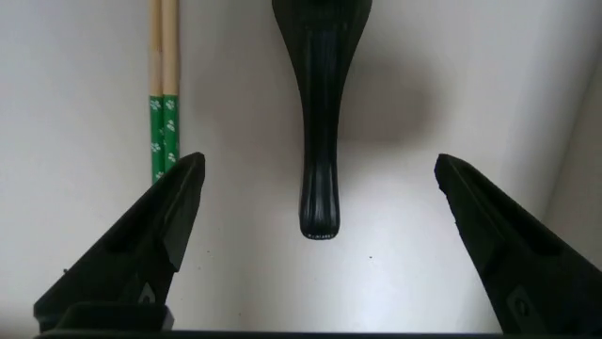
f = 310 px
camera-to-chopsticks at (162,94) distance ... 16.5 centimeters
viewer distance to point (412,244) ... 19.4 centimeters
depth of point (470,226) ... 10.1 centimeters
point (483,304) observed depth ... 20.8 centimeters
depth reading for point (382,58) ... 15.9 centimeters
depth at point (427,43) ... 15.6 centimeters
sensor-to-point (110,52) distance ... 16.0 centimeters
